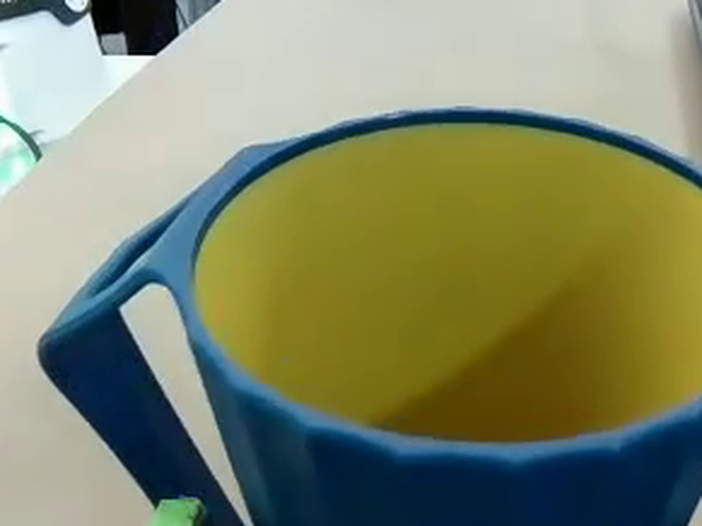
Of the point at column 283, row 363 and the point at column 66, row 232, the one farther from the camera is the point at column 66, row 232.
The camera sees the point at column 418, row 510 at a depth of 9 centimetres.
The point at column 104, row 92 sits 72 centimetres from the camera.
From the camera's viewpoint, the farther of the point at column 490, row 252 and the point at column 92, row 49 is the point at column 92, row 49.
The picture puts the point at column 20, row 519 at a depth of 22 centimetres.
The segment joining the point at column 490, row 252 and the point at column 66, row 232 has a length of 24 centimetres.
